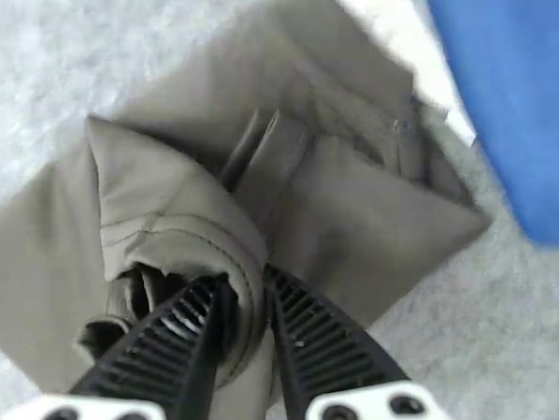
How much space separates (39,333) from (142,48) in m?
0.125

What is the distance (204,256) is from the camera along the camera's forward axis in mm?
121

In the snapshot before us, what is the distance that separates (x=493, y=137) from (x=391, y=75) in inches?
1.85

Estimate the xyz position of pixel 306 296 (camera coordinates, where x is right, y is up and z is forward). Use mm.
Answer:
(7, -22, 105)

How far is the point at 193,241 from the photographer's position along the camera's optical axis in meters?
0.122

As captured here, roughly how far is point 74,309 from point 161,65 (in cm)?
10.6

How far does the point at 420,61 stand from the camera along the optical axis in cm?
17.7

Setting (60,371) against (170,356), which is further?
(60,371)

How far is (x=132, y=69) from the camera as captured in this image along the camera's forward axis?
179mm

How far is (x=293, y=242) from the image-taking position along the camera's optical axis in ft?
0.582

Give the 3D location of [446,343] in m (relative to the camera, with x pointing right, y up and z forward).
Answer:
(0.076, -0.061, 0.198)

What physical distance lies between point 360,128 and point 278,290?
0.087m

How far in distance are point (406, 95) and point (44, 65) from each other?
0.152m

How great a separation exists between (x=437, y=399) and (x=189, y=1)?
0.209m

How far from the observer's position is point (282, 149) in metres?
0.169

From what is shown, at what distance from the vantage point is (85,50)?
178mm

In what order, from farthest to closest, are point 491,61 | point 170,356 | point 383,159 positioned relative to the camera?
1. point 383,159
2. point 491,61
3. point 170,356

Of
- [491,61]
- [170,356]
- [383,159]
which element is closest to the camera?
[170,356]

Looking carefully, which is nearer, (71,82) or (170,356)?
(170,356)

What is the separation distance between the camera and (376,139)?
173 millimetres

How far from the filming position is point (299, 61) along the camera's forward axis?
0.540 feet

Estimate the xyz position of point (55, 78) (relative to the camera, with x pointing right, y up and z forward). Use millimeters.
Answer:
(-95, 56, 179)
